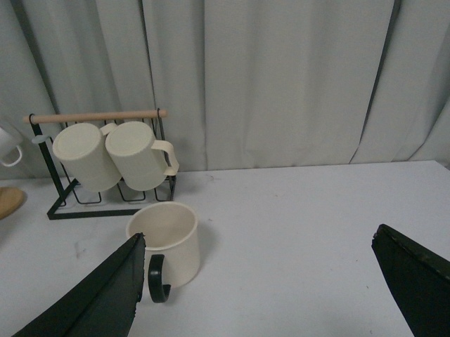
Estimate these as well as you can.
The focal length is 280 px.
**To reach the small white mug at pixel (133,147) in this image, which way should the cup go vertically?**
up

**Does shifting the gripper leftward increase its distance from the small white mug?**
no

**Along the image's horizontal axis, which side of the jaws does the cup fall on?**
left

**Is the rack at pixel (153,117) more than 30 inches from the gripper's fingertips in a straight line?**
no

